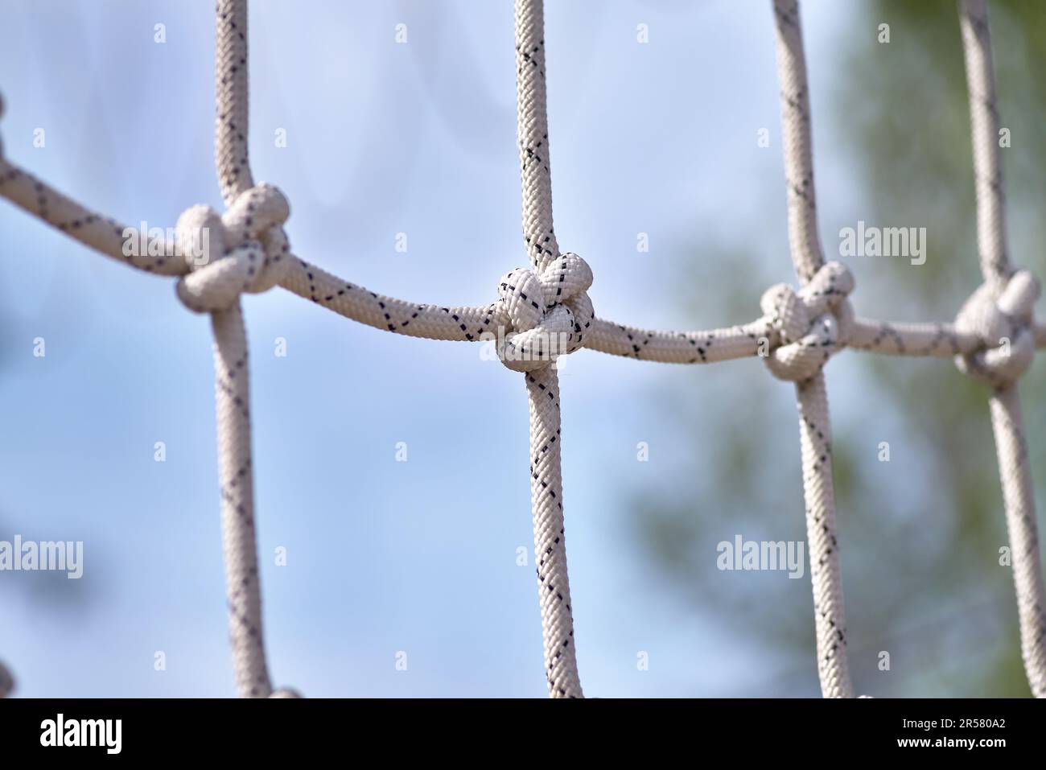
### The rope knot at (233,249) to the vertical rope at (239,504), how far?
The vertical rope at (239,504) lies at a distance from the rope knot at (233,249) of about 8.9 centimetres.

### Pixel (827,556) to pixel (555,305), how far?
Pixel (555,305) lies at a distance from pixel (827,556) of about 16.6 centimetres.

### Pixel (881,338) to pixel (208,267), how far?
Pixel (208,267) lies at a distance from pixel (881,338) of about 32.4 centimetres.

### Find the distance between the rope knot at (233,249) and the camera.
The rope knot at (233,249) has a depth from the camera of 65.9 centimetres.

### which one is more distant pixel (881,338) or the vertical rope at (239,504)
Comparing the vertical rope at (239,504) and pixel (881,338), the more distant object is pixel (881,338).

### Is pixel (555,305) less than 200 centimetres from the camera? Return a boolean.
True

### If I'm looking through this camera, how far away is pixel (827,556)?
Relative to the camera, pixel (827,556) sits at a depth of 78.7 centimetres.

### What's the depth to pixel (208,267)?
Pixel (208,267) is at a depth of 65.1 centimetres.

